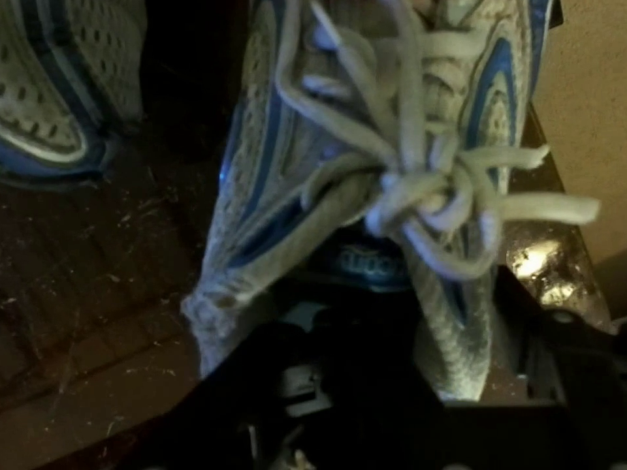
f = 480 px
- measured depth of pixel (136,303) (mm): 216
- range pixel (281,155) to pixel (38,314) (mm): 162
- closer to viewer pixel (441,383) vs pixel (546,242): pixel (441,383)
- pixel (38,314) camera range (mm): 219
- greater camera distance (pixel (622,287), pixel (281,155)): pixel (622,287)
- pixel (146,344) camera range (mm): 221
